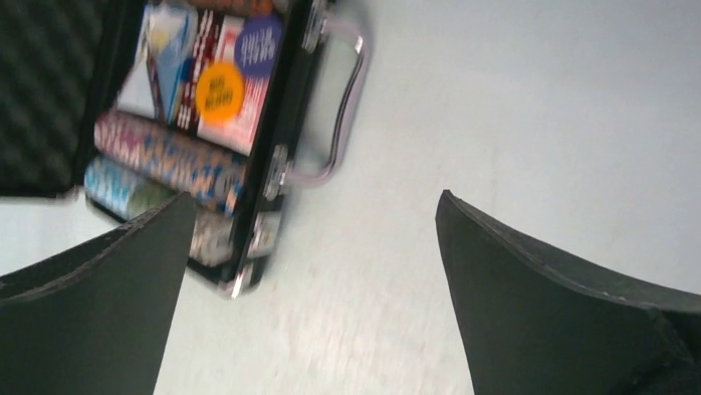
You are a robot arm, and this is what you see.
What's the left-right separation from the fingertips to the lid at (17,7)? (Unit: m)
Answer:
0.242 left
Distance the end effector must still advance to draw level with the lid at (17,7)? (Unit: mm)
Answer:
232
